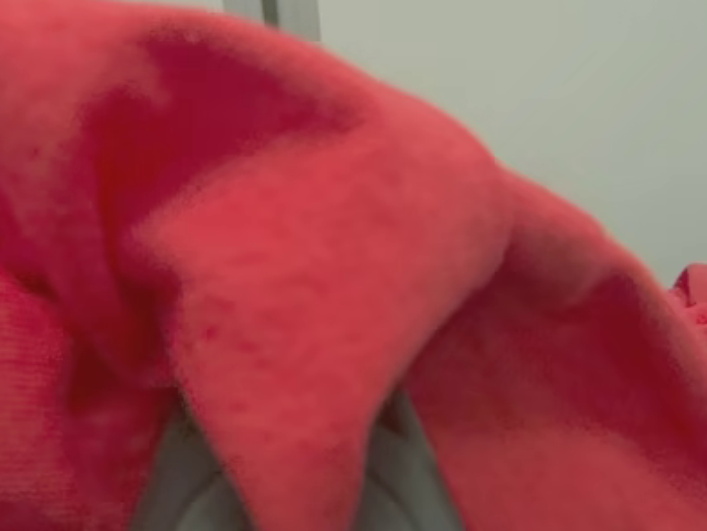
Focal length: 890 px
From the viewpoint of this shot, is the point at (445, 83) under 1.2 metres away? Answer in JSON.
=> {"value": true}
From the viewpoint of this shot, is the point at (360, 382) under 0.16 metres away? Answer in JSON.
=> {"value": true}
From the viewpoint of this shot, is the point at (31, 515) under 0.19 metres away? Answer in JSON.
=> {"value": true}
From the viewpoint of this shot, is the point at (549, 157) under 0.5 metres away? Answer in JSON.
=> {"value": false}
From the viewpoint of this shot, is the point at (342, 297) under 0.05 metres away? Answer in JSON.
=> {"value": false}
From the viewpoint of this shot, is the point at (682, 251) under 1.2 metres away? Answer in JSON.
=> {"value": true}
